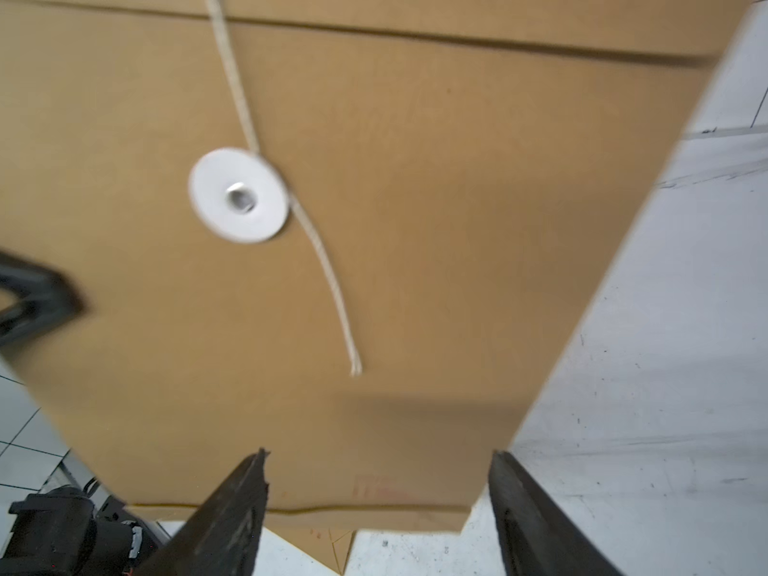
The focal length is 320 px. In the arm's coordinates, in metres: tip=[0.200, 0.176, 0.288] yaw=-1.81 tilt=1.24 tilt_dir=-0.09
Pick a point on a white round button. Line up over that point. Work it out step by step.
White round button: at (240, 200)
Going straight down, the gripper lands at: (499, 563)
Error right in the image ~ -0.015 m
Error up in the image ~ 0.050 m
Image right, in the arm's axes = (cos(yaw), sin(yaw)) = (cos(-1.81), sin(-1.81)) = (-0.237, -0.972)
Image up, in the arm's axes = (-sin(yaw), cos(yaw)) = (0.972, -0.237)
Move = error right * image right + error up * image up = -0.015 * (-0.237, -0.972) + 0.050 * (0.972, -0.237) = (0.052, 0.003) m
New position = tip + move = (0.200, 0.176) + (0.052, 0.003) = (0.252, 0.179) m
Distance to move = sqrt(0.052**2 + 0.003**2) = 0.052 m
Already lined up (within 0.02 m)? 0.052 >= 0.02, so no
